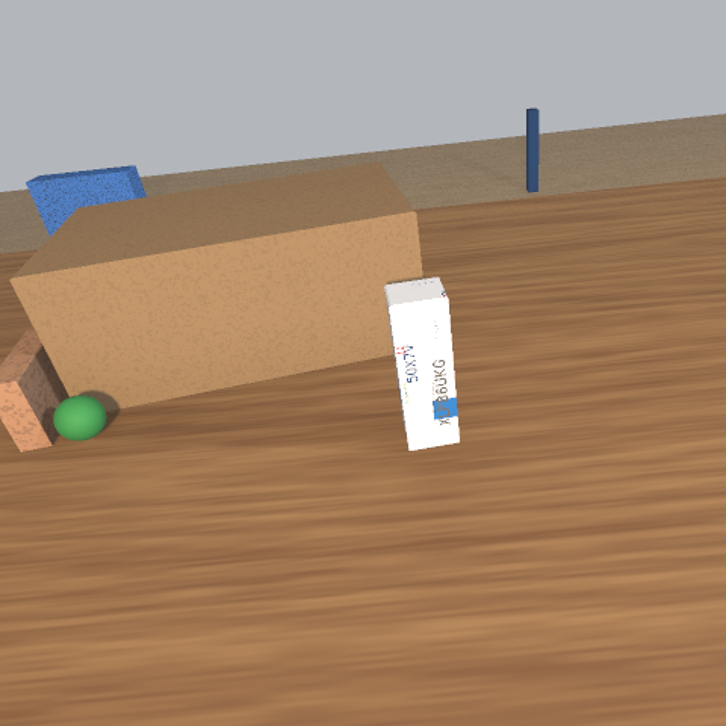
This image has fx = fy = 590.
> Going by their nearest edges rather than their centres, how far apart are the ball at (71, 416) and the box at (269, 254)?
0.8 centimetres
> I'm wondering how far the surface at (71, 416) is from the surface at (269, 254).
13.4 centimetres
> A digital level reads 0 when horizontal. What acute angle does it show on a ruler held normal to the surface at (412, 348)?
0°
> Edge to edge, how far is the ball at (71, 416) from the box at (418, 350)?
16.5 centimetres
